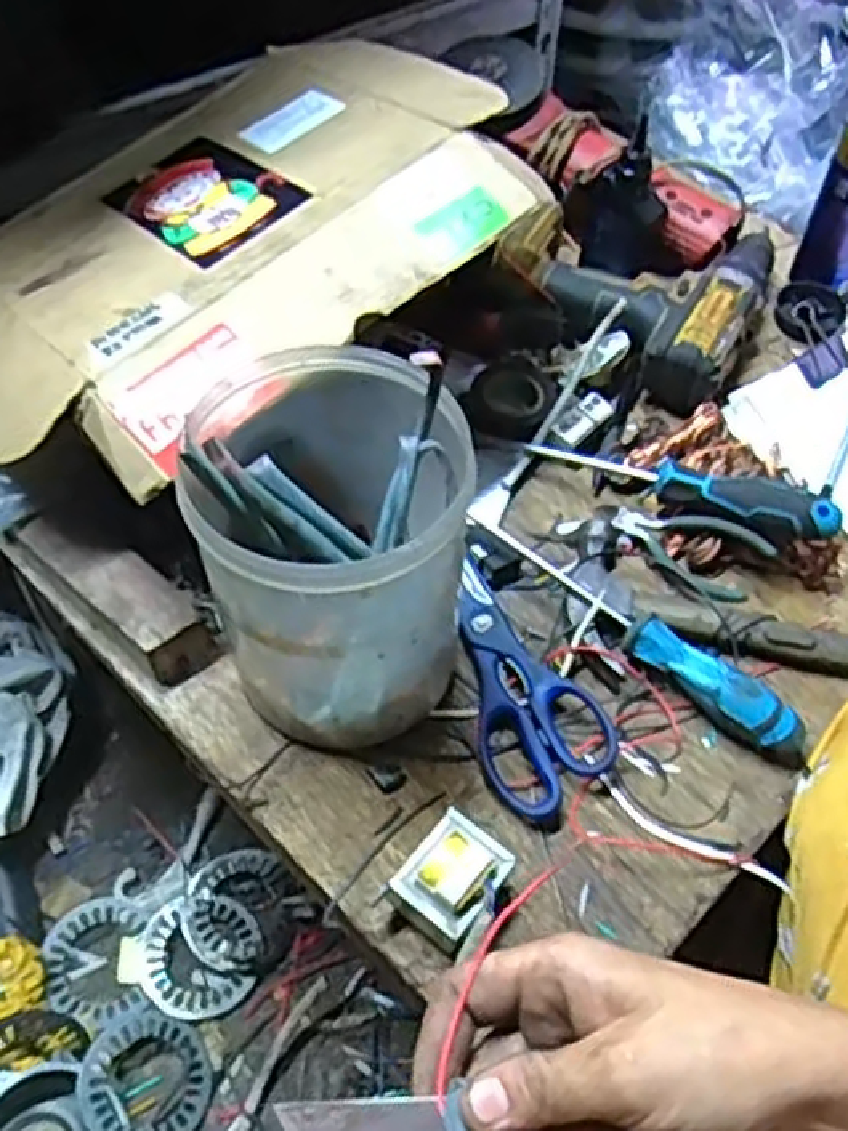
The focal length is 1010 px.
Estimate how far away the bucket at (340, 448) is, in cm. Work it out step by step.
Edge pixels: (325, 346), (325, 748)
Actual size parallel to the image plane: about 20.9 cm
Apparent size = 748 - 346 = 402 px
Distance = focal length * actual size / apparent size = 1010 * 20.9 / 402 = 52.5 cm
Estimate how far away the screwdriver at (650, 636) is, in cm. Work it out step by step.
Edge pixels: (477, 537), (806, 734)
Actual size parallel to the image plane: about 22.8 cm
Apparent size = sqrt((806 - 477)^2 + (734 - 537)^2) = 383 px
Distance = focal length * actual size / apparent size = 1010 * 22.8 / 383 = 60.1 cm
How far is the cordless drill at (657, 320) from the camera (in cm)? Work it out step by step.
Edge pixels: (498, 262), (774, 262)
Actual size parallel to the image plane: about 20.7 cm
Apparent size = 774 - 498 = 276 px
Distance = focal length * actual size / apparent size = 1010 * 20.7 / 276 = 75.8 cm
